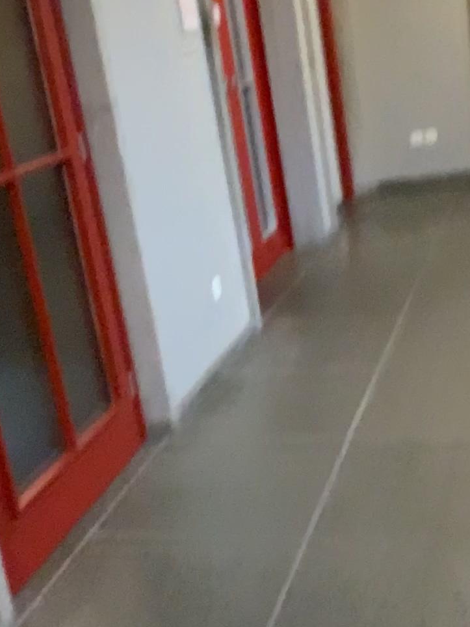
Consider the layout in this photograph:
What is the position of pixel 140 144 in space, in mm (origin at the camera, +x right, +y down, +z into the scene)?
(-346, -612, 3727)

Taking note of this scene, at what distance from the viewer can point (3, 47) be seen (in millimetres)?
3155

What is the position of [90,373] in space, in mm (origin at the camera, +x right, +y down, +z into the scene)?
(-502, 211, 3575)

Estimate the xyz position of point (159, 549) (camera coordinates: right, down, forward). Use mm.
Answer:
(-213, 663, 2894)

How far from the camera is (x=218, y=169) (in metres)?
4.54

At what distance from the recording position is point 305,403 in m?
3.72

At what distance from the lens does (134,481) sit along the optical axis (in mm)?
3327

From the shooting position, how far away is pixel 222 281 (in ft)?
14.6

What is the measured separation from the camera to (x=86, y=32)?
3367 millimetres

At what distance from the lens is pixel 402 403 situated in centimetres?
358

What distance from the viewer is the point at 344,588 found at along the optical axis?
2.56m

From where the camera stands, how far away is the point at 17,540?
9.11 feet
